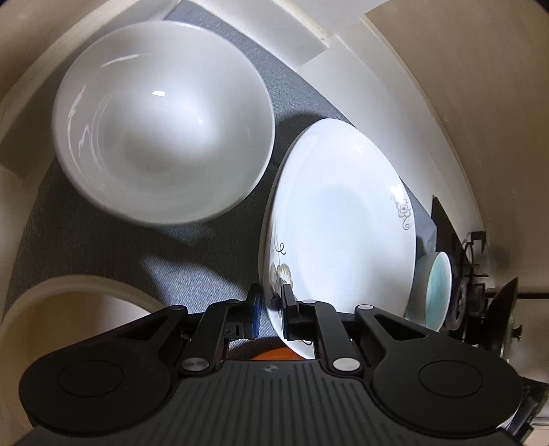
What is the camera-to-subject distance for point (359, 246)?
24.6 cm

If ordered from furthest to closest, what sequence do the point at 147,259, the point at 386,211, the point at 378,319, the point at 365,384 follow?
the point at 386,211 → the point at 147,259 → the point at 378,319 → the point at 365,384

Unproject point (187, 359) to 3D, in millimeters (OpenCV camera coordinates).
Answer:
(-23, 36, 62)

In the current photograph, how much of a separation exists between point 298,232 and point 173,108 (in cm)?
12.8

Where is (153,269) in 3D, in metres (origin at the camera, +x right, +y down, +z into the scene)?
(-0.072, 0.025, 0.144)

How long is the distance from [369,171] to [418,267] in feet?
0.533

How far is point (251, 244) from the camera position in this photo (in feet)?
0.606

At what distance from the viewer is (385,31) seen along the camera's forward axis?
0.257m

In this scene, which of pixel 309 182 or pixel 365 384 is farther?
pixel 309 182

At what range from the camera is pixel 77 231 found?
0.118 m

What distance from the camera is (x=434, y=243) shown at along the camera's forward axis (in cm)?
39.3

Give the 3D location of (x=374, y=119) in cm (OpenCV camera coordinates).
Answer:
(14.4, -15.2, 31.2)

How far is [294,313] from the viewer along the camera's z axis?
0.334 feet

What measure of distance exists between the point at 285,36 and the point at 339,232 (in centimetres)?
19.7

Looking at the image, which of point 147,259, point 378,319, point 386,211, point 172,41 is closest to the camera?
point 378,319

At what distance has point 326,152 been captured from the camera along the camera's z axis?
207 millimetres

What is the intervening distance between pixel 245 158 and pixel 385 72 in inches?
12.91

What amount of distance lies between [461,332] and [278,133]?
796 mm

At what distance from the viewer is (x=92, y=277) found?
0.121 m

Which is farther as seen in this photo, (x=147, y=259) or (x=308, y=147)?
(x=308, y=147)

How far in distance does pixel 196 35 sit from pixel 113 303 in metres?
0.163

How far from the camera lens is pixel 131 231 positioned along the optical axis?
0.138 m

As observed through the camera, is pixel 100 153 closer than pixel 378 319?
No
